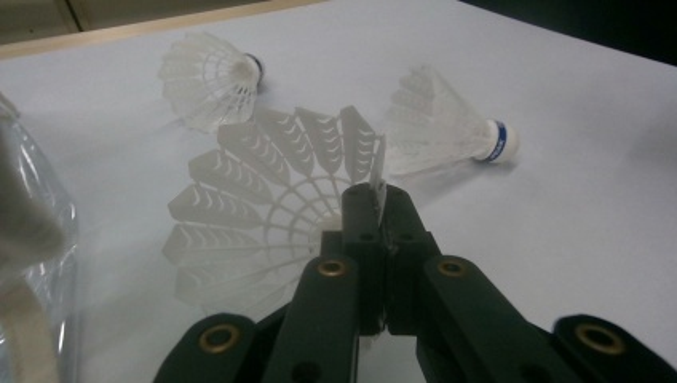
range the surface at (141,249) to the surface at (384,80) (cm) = 22.6
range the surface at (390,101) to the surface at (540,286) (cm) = 17.1
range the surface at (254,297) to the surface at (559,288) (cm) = 13.7
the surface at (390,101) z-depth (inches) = 10.8
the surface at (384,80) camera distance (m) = 0.298
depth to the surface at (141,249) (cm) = 16.2
